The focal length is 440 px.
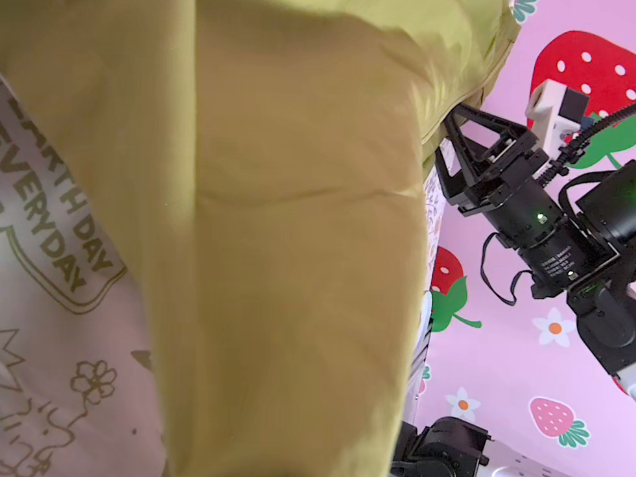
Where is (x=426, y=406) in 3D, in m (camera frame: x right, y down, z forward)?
(0.209, 0.305, 0.837)

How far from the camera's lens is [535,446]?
745 millimetres

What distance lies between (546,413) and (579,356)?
0.111 meters

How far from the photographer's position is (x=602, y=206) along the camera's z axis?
1.242 feet

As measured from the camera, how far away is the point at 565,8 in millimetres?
648

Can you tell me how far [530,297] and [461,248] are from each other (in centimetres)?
13.1

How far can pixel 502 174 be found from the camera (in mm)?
388

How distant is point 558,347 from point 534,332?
3.9 centimetres

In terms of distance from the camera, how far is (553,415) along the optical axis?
2.375ft

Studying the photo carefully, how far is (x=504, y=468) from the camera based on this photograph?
462 mm

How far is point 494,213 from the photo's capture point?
1.323 feet

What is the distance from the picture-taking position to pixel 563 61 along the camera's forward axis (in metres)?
0.656

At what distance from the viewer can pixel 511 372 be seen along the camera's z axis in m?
0.748

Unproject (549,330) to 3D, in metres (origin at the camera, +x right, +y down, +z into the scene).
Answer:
(0.373, 0.141, 0.709)

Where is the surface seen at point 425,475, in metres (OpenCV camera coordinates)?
(0.123, 0.255, 0.494)

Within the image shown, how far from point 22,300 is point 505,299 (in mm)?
724

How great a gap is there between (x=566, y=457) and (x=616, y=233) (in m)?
0.515

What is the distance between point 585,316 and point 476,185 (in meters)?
0.145
